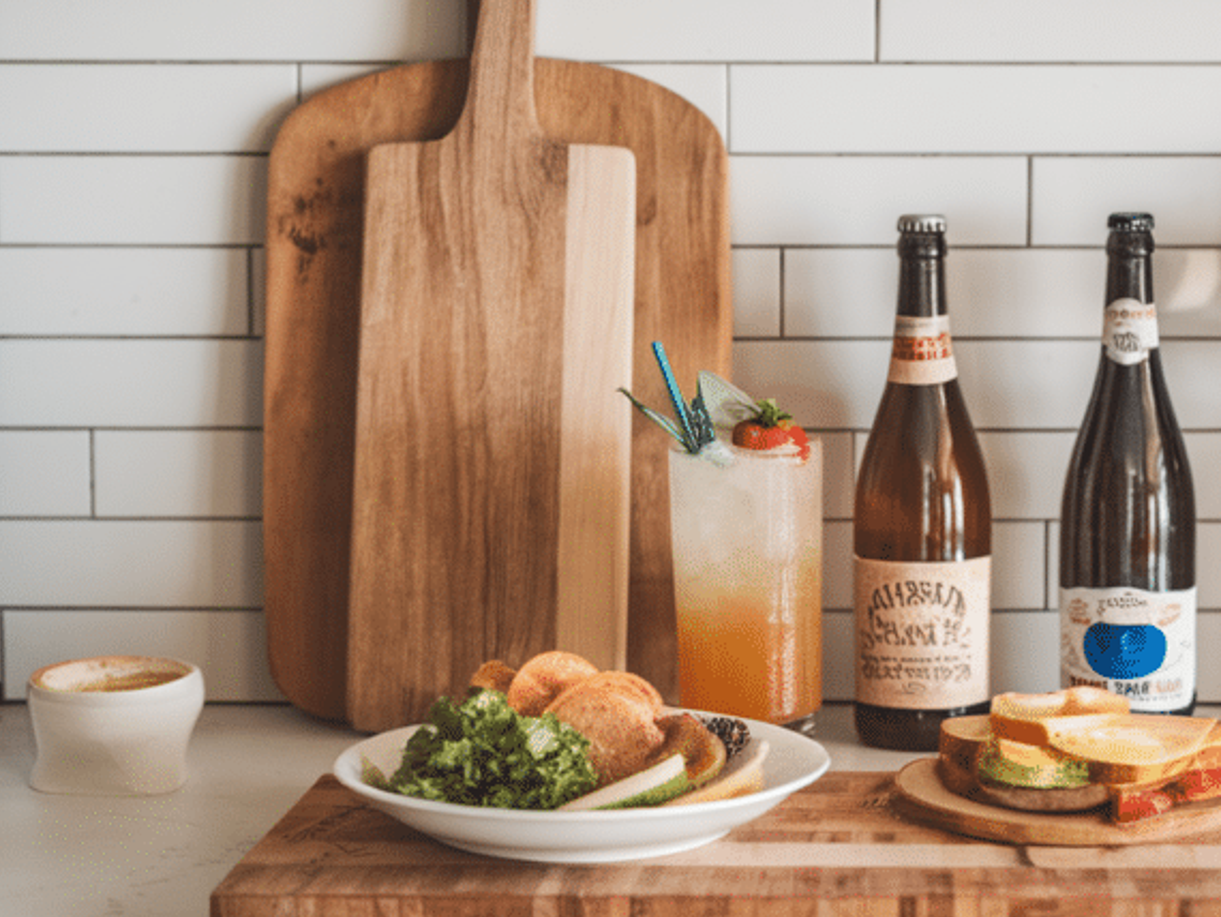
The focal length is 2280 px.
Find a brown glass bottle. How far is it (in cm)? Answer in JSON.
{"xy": [920, 523], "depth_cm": 112.4}
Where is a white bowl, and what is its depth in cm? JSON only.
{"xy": [588, 828], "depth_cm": 89.8}
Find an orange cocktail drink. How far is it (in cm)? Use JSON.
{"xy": [746, 581], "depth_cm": 110.4}
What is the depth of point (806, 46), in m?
1.179
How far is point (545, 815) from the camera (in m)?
0.894
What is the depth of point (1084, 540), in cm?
113.7
